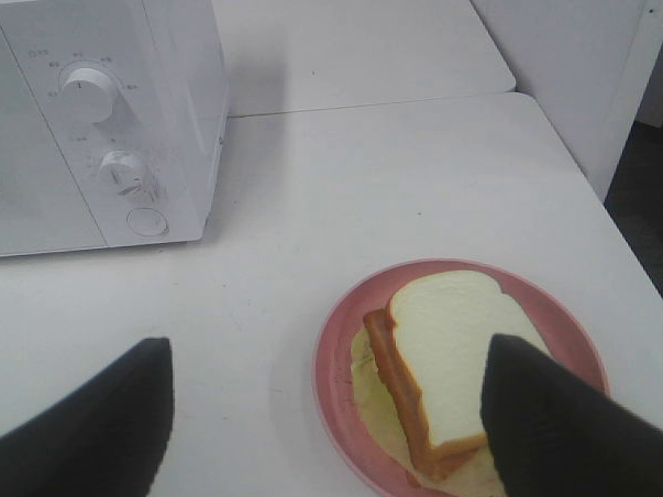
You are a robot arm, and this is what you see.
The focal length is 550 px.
**Question:** Depth reading at the point at (609, 107) (inches)? Digits only.
**Answer:** 21.7

**Question:** Give me the depth of the sandwich seen at (454, 359). (in inches) Digits only.
**Answer:** 15.2

**Question:** Can you estimate how far the round pink plate seen at (324, 375) is from the point at (609, 107) (inches)? Digits only.
**Answer:** 15.4

**Question:** how far away is the round pink plate seen at (324, 375) from the camera in this shot
(in inches) Digits only.
**Answer:** 16.6

**Question:** At what distance from the camera does the point at (66, 25) appear (inches)? Digits only.
**Answer:** 15.1

**Question:** Does the gap between the lens and the point at (454, 83) exceed 20 inches? True or false?
**Answer:** True.

